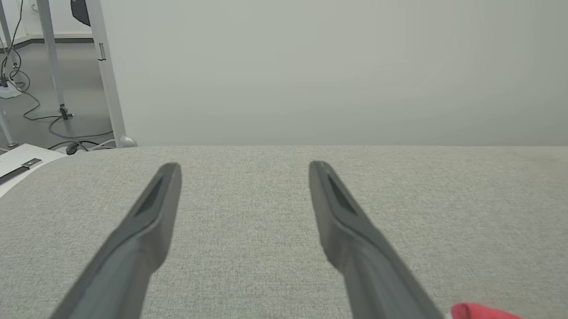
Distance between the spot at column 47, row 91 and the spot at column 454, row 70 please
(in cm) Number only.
168.5
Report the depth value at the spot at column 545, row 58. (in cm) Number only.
60.9
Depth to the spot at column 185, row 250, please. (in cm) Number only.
25.9
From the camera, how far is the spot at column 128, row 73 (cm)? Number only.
57.7
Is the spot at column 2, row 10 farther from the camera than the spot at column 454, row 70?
yes
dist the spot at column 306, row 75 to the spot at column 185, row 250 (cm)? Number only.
42.7
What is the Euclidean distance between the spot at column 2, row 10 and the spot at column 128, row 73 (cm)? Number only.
180.9
